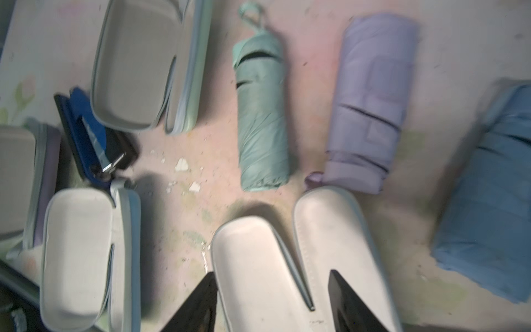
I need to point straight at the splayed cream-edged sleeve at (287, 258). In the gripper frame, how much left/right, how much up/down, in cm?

2.1 cm right, 8.8 cm down

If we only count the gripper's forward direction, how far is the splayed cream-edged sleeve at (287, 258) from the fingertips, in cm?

8.6 cm

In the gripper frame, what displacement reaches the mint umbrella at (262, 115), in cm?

0.7 cm left, 5.0 cm up, 13.6 cm forward

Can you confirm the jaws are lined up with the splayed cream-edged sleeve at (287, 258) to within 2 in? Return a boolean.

False

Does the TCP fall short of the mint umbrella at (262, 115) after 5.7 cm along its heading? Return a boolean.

True

